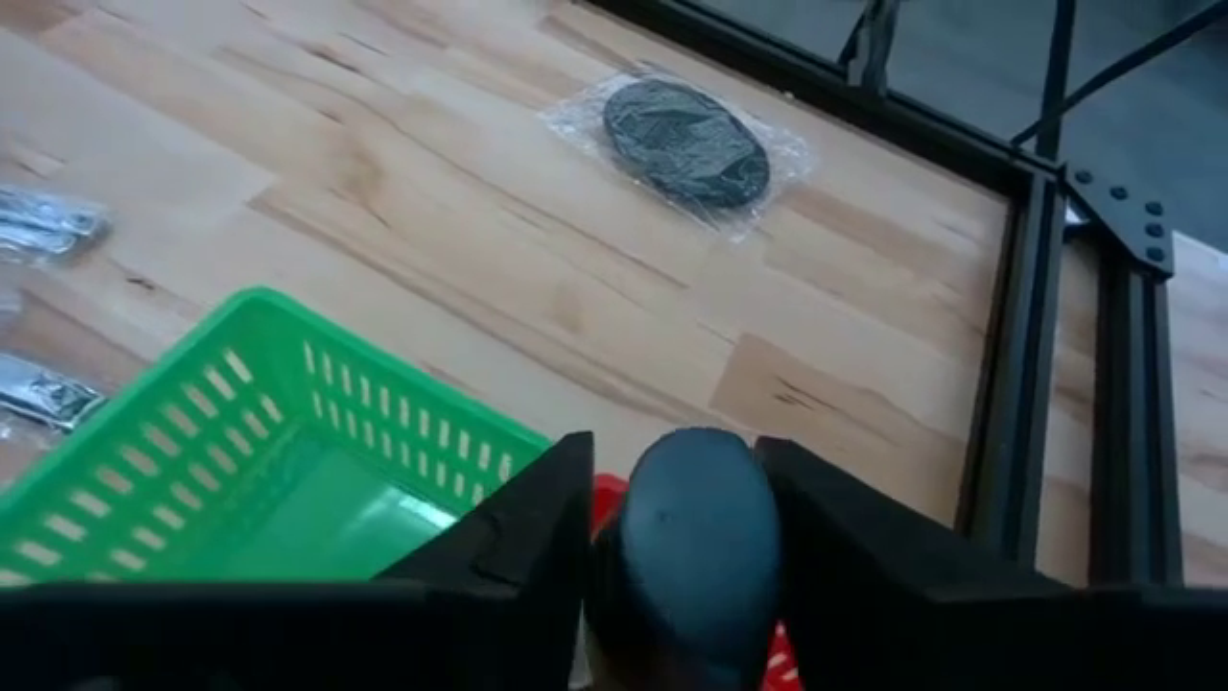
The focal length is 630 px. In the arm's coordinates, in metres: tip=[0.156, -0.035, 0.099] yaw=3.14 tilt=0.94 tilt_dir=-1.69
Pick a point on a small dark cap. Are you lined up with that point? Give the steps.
Small dark cap: at (701, 517)
Going straight down, the gripper lands at: (590, 595)
Gap right in the image ≈ -0.003 m
Gap up in the image ≈ -0.019 m (measured in the arm's xy plane; from this camera angle, the point appears above the landing spot)
Image right, in the arm's axes = (cos(yaw), sin(yaw)) = (cos(3.14), sin(3.14)) = (-1.000, 0.002)
Image up, in the arm's axes = (-sin(yaw), cos(yaw)) = (-0.002, -1.000)
Move = gap right × image right + gap up × image up = -0.003 × (-1.000, 0.002) + (-0.019) × (-0.002, -1.000) = (0.003, 0.019) m
Goal = tip + move = (0.156, -0.035) + (0.003, 0.019) = (0.159, -0.016) m
Distance to move = √(0.003² + 0.019²) = 0.019 m
Lined up (within 0.02 m)? 0.019 < 0.02, so yes
